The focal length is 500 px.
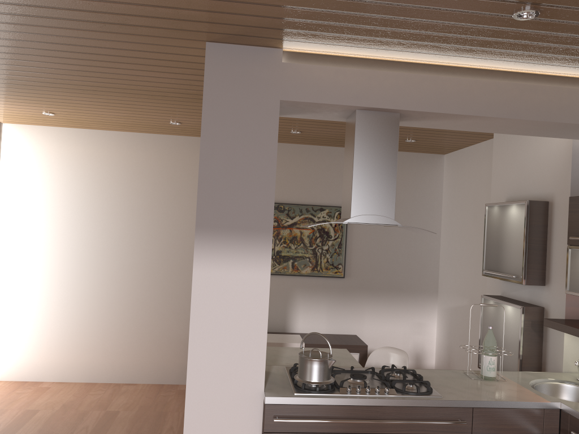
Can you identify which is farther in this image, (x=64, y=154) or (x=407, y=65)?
(x=64, y=154)

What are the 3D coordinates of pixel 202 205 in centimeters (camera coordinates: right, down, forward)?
(-45, -6, 258)

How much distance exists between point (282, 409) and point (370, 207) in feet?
3.79

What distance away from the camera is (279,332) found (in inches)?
217

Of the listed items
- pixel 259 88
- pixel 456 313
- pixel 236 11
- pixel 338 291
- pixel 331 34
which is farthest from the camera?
pixel 338 291

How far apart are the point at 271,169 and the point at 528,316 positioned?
2.20 meters

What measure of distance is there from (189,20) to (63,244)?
377cm

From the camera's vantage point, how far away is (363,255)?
18.6 ft

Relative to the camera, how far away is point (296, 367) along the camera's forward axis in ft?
9.62

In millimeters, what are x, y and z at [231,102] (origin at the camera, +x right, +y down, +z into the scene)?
(-301, -595, 2607)

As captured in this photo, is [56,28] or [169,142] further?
[169,142]

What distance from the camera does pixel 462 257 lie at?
5193 mm

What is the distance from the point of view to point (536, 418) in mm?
2673

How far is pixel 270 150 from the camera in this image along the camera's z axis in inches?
103

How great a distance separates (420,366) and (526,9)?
452 cm

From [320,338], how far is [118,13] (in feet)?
12.9

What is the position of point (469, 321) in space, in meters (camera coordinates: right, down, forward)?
(1.78, 1.03, 4.97)

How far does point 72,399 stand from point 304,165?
3.34 metres

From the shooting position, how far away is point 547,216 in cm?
355

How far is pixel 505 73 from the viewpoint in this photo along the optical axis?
2.80 meters

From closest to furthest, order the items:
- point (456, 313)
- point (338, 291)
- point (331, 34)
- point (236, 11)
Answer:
1. point (236, 11)
2. point (331, 34)
3. point (456, 313)
4. point (338, 291)

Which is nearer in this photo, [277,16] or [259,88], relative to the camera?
[277,16]

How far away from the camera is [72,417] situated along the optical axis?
4379 mm
